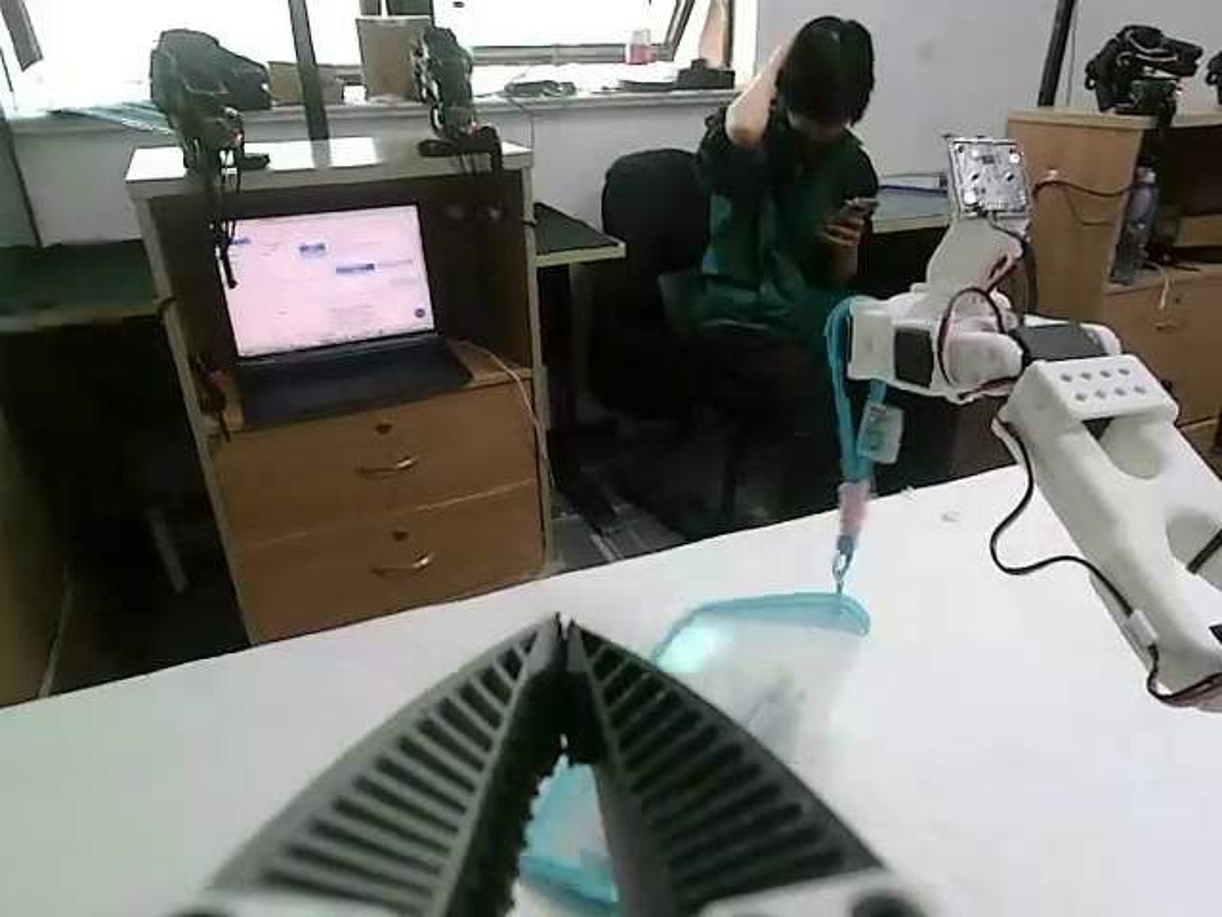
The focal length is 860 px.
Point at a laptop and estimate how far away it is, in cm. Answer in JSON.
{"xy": [329, 287], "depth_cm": 158.6}
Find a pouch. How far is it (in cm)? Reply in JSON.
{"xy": [774, 669], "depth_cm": 58.7}
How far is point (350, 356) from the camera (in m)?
1.63
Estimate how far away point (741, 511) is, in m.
2.37
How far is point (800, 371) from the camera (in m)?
2.08
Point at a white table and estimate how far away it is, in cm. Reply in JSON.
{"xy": [251, 747], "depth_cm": 54.4}
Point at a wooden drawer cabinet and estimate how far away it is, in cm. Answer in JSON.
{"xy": [384, 526], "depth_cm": 154.1}
